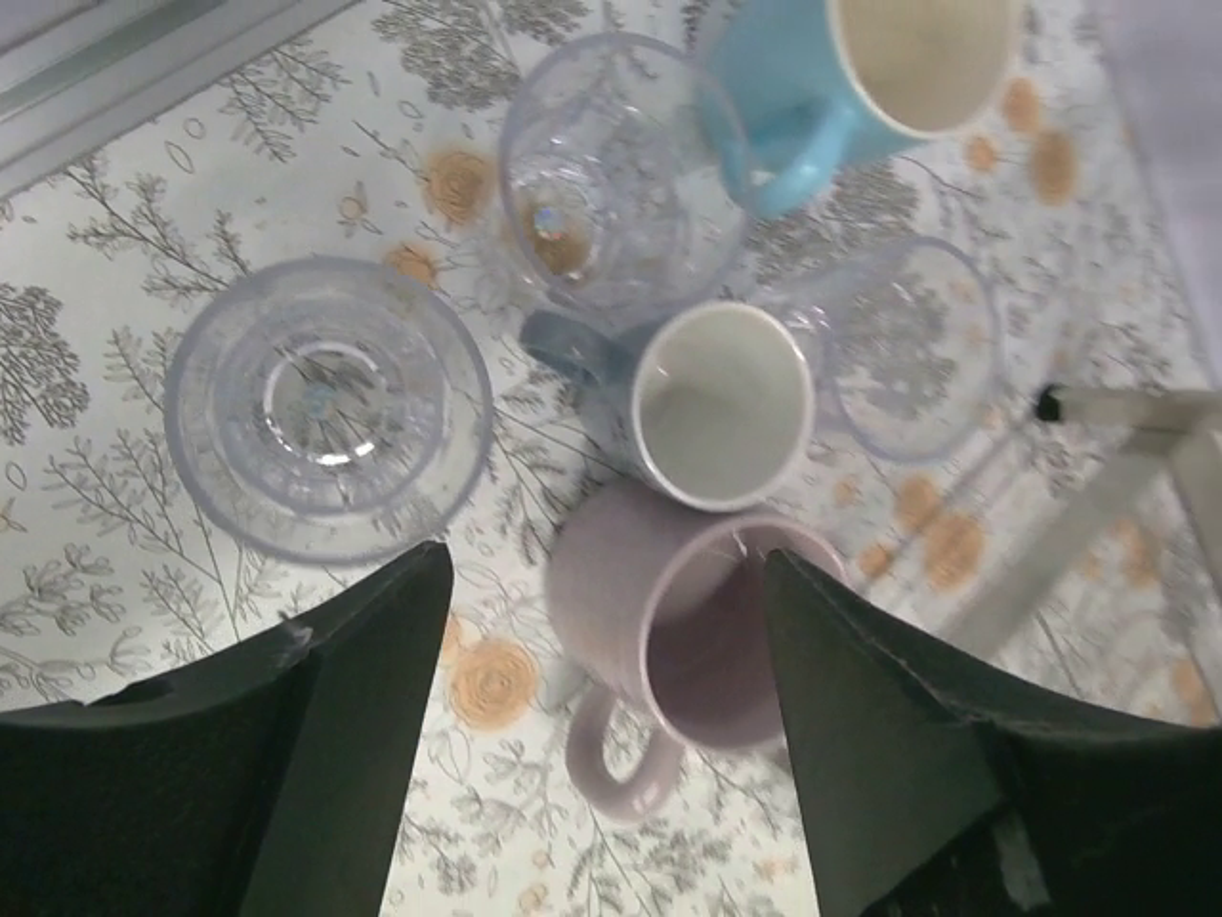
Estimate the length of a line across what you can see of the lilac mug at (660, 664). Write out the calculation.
True span ≈ 11.8 cm
Opposite edges: (605, 815), (715, 517)
Apparent span = √((715 − 605)² + (815 − 517)²) = 318 px
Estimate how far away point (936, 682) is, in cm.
8.0
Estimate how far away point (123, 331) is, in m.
0.252
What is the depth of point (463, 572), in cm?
30.8
